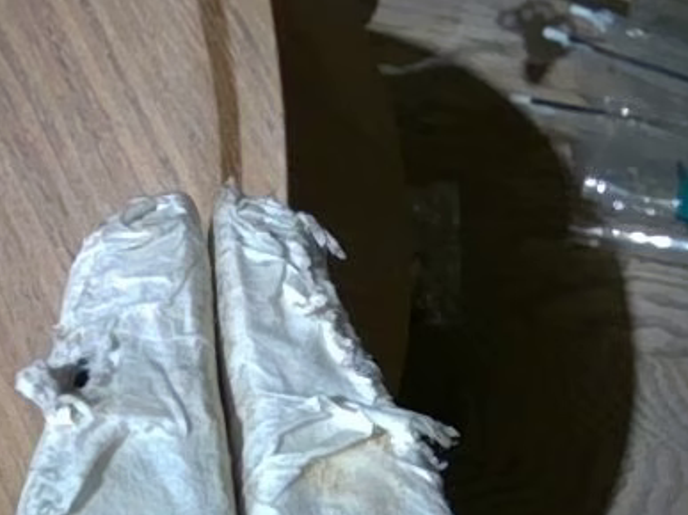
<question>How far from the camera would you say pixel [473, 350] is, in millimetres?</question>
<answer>Looks like 825 mm.</answer>
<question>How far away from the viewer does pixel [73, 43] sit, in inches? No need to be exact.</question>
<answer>Depth: 10 in.</answer>
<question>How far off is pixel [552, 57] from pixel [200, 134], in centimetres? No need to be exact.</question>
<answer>Around 60 cm, point to point.</answer>
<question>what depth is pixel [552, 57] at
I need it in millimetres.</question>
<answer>Looks like 811 mm.</answer>
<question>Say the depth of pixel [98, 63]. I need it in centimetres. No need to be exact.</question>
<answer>25 cm.</answer>
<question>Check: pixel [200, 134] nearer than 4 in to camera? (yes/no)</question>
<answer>no</answer>
